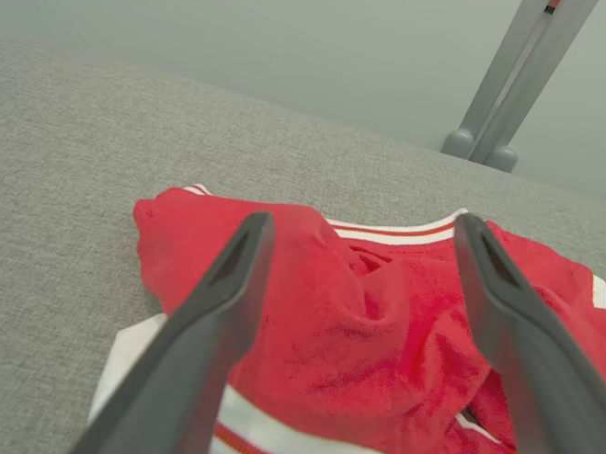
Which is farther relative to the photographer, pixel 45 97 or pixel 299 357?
pixel 45 97

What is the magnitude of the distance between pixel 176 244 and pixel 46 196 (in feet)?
0.305

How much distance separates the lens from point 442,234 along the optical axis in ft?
0.832

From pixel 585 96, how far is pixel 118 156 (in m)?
0.576

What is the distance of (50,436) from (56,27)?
0.654m

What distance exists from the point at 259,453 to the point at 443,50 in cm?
55.7

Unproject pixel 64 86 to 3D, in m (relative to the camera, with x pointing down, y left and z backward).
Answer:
(-0.091, 0.152, -0.297)

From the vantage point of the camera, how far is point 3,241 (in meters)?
0.204

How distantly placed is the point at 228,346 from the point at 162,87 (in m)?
0.289

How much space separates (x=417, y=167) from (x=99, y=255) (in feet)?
0.683

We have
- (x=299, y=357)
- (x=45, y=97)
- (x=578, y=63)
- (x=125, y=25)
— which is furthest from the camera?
(x=125, y=25)

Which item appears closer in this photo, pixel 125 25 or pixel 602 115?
pixel 602 115

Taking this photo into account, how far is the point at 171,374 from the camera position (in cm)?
6.9

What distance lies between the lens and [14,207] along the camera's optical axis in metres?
0.217

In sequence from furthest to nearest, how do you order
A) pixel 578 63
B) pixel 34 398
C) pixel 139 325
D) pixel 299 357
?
pixel 578 63 > pixel 139 325 > pixel 34 398 > pixel 299 357

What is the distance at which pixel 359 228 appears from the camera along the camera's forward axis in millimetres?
246

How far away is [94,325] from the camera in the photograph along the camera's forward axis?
0.184 meters

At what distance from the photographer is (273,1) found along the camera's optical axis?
55.8 centimetres

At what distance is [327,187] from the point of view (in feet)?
0.882

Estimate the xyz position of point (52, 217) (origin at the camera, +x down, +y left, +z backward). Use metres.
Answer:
(-0.005, 0.114, -0.216)

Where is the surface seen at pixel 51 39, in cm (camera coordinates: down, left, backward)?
(-26.8, 35.6, -65.3)

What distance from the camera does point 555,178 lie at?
641mm

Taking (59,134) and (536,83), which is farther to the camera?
(536,83)
